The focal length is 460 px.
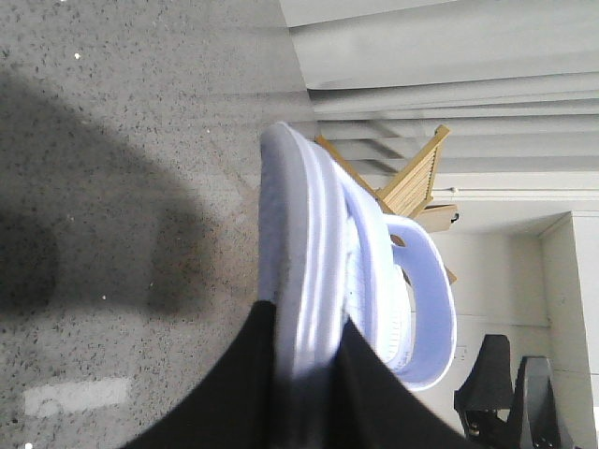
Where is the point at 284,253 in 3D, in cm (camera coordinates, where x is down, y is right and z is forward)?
(1.1, -0.3, 10.4)

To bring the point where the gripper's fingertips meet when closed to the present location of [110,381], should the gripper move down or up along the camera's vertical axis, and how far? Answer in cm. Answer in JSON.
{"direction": "down", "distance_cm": 7.2}

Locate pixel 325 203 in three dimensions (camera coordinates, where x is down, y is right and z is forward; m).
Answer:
(-0.001, 0.006, 0.110)

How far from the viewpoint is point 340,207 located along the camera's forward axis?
0.367 ft

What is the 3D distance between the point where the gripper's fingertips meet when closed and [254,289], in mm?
450

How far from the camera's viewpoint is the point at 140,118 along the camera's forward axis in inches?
12.02

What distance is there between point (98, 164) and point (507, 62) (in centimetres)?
72.5

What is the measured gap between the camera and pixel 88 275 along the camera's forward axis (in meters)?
0.255

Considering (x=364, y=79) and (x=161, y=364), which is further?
(x=364, y=79)

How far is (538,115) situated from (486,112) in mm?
134

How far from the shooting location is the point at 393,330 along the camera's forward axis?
17.8cm

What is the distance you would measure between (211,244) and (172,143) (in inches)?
4.54

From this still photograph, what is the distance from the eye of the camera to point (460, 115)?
987 mm

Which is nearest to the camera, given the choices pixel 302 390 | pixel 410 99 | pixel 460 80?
pixel 302 390

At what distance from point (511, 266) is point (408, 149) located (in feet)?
3.001

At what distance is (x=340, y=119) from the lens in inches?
41.52

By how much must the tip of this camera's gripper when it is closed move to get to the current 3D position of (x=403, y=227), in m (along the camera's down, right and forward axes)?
(-0.022, 0.052, 0.111)

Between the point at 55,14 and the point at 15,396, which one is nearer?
the point at 15,396

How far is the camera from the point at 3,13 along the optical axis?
19.8 cm

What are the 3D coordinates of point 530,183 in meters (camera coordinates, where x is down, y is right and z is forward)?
(-0.061, 0.643, 1.299)

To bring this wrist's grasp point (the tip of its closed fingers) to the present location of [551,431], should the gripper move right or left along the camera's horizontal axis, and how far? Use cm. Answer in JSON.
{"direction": "right", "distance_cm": 19.6}

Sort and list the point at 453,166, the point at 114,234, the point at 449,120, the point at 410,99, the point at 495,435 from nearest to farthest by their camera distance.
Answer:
the point at 114,234, the point at 495,435, the point at 410,99, the point at 449,120, the point at 453,166

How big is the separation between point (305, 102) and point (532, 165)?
673 mm

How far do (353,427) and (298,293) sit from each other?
3.1cm

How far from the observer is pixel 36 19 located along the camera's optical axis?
0.216 meters

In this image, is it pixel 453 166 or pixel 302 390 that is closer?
pixel 302 390

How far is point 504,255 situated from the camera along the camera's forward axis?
1.809m
